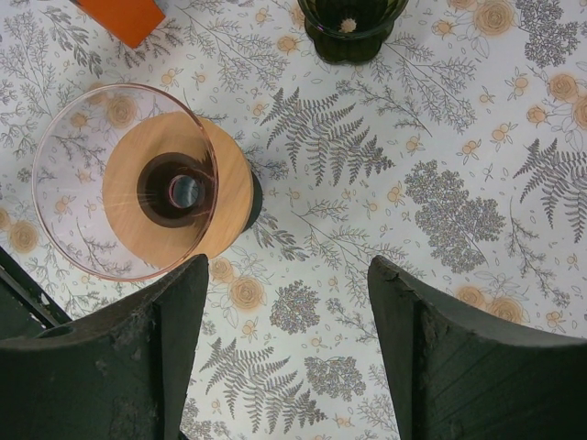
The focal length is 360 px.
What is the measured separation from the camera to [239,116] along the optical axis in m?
0.418

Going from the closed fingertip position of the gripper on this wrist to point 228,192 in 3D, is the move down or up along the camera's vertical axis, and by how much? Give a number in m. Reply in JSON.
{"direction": "up", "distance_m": 0.039}

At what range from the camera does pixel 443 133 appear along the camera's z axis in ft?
1.299

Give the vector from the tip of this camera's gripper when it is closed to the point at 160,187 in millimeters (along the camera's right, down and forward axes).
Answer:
(-103, -45, 137)

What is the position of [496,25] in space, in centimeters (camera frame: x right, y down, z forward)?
(22.4, -21.4, 38.8)

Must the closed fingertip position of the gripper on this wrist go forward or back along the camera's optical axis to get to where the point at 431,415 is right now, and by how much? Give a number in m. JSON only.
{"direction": "back", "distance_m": 0.065}

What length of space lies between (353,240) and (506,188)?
0.176 meters

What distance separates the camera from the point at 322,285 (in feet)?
1.352

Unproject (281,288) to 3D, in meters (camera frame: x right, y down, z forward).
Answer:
(-0.013, 0.078, 0.417)

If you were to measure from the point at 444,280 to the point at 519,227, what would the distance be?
99 millimetres

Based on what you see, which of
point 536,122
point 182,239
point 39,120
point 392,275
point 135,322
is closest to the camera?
point 135,322

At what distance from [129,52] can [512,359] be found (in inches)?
19.41

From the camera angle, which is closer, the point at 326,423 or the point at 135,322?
the point at 135,322

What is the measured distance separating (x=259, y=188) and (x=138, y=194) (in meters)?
0.153

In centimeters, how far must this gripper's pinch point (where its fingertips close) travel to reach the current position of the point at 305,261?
26.6

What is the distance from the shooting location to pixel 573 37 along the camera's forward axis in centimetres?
38.1

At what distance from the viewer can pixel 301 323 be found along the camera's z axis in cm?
41.5

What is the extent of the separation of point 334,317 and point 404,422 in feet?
1.020

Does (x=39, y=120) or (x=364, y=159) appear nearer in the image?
(x=364, y=159)

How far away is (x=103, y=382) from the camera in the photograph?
0.218ft

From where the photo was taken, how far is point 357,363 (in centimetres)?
41.0

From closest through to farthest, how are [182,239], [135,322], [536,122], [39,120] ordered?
1. [135,322]
2. [182,239]
3. [536,122]
4. [39,120]

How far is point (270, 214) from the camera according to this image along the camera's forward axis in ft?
1.366

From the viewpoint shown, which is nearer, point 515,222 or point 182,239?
point 182,239

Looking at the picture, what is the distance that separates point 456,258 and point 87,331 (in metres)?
0.394

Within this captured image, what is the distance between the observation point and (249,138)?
41.7cm

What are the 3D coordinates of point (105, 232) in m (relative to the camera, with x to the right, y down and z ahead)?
(-0.141, 0.008, 0.270)
